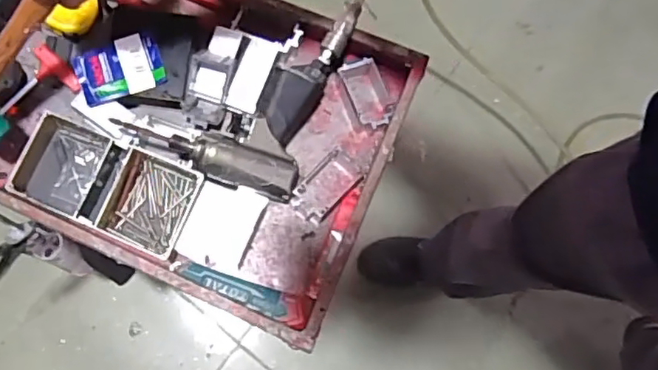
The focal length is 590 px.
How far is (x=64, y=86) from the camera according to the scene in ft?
2.254

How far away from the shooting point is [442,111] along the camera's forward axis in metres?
1.448

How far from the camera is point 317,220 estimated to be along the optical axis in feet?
2.260

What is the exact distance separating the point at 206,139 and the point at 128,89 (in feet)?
0.368

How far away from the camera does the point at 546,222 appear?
0.707 meters

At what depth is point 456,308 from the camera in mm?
1340

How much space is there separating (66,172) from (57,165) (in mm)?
13

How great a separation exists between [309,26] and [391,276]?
69.6 cm

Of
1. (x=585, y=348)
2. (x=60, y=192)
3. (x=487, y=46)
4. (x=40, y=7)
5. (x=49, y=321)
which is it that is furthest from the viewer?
(x=487, y=46)

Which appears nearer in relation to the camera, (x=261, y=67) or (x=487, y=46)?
(x=261, y=67)

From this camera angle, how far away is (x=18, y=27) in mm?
533

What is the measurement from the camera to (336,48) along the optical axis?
662 mm

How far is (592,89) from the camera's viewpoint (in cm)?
147.2

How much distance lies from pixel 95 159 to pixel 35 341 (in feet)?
2.423

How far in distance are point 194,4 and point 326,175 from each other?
275 millimetres

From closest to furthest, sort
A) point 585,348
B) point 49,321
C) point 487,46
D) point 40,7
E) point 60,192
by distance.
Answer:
point 40,7
point 60,192
point 49,321
point 585,348
point 487,46

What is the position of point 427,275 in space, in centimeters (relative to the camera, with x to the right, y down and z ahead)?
(18.8, 18.0, 125.6)

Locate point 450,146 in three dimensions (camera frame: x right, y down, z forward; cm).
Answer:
(26.6, -9.0, 143.1)

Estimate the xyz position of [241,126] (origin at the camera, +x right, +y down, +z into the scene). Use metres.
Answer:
(-0.098, -0.065, 0.647)

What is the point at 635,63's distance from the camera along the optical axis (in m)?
1.478

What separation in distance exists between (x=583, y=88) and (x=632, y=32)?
17.0cm

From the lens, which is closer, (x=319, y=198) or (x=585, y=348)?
(x=319, y=198)

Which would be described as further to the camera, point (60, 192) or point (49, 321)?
point (49, 321)
